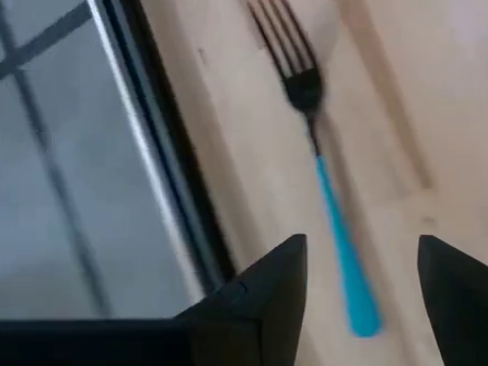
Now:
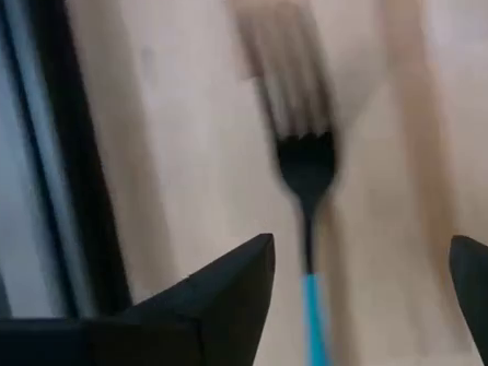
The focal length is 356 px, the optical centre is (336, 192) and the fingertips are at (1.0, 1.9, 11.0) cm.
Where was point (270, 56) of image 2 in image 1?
[271, 26]
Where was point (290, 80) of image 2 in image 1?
[285, 39]
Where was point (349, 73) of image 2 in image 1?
[319, 28]
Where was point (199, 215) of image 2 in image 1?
[246, 140]
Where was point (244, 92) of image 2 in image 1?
[261, 58]
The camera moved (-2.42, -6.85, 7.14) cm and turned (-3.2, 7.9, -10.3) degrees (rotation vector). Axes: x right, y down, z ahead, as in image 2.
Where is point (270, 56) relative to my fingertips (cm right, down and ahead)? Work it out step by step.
Match in image 1: (271, 26)
Lens distortion: small
With the camera's turn undone = (271, 26) rotated by (3.2, -7.9, 10.3) degrees = (251, -18)
Disparity in y = -18 − 56 = -74 px
Pixels from centre = -18 − 192 = -210 px
Depth = (focal length × move down − pixels from centre × move ahead) / disparity = (356 × (-6.85) − (-210) × 7.14) / (-74) = (-2438.6 − (-1499.4)) / (-74) = -939.2 / (-74) = 12.7 cm
Right of the camera = (x − centre x) × depth / focal length = (270 − 336) × 12.7 / 356 = -2.4 cm
Down from the camera = (y − centre y) × depth / focal length = (56 − 192) × 12.7 / 356 = -4.9 cm
Offset = (right, down, depth) − fingertips = (-2.4, -4.9, 12.7) − (1.0, 1.9, 11.0) = (-3.4, -6.8, 1.7) cm
If I closed now, would that point be between the fingertips? no
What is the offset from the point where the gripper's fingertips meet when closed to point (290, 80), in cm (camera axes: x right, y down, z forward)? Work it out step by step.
Match in image 1: (285, 39)
Lens distortion: small
With the camera's turn undone = (285, 39) rotated by (3.2, -7.9, 10.3) degrees = (264, -1)
Disparity in y = -1 − 80 = -81 px
Pixels from centre = -1 − 192 = -193 px
Depth = (focal length × move down − pixels from centre × move ahead) / disparity = (356 × (-6.85) − (-193) × 7.14) / (-81) = (-2438.6 − (-1378.02)) / (-81) = -1060.58 / (-81) = 13.1 cm
Right of the camera = (x − centre x) × depth / focal length = (290 − 336) × 13.1 / 356 = -1.7 cm
Down from the camera = (y − centre y) × depth / focal length = (80 − 192) × 13.1 / 356 = -4.1 cm
Offset = (right, down, depth) − fingertips = (-1.7, -4.1, 13.1) − (1.0, 1.9, 11.0) = (-2.7, -6.0, 2.1) cm
If I closed now, would that point be between the fingertips? no
